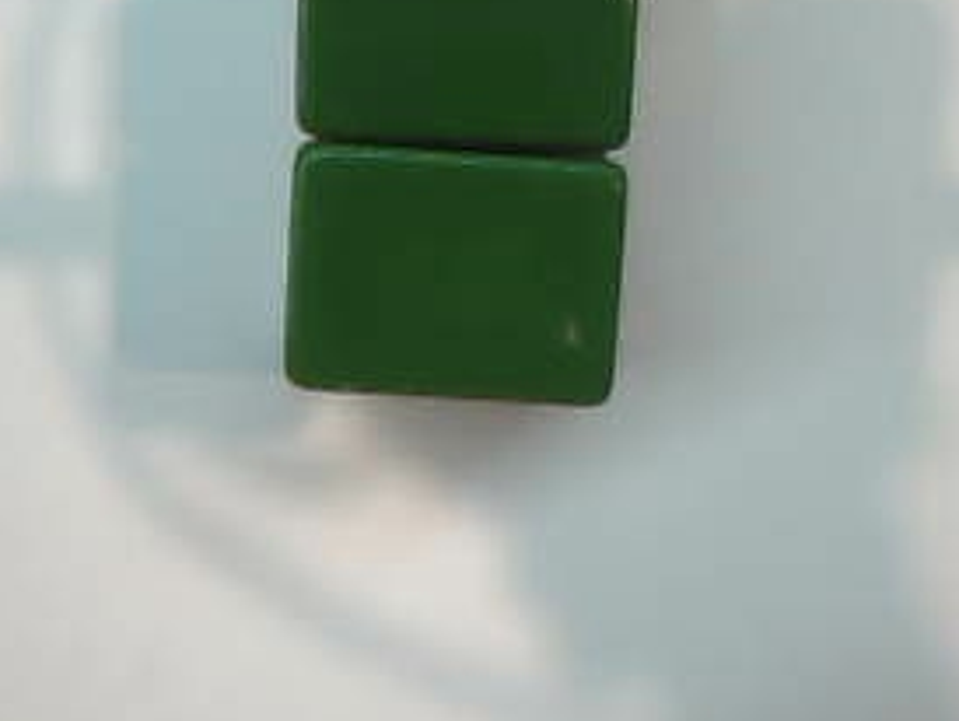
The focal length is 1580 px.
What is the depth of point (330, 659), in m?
0.257
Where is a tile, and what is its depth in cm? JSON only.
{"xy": [446, 271], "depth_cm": 20.6}
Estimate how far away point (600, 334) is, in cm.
20.7
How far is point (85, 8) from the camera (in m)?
0.244
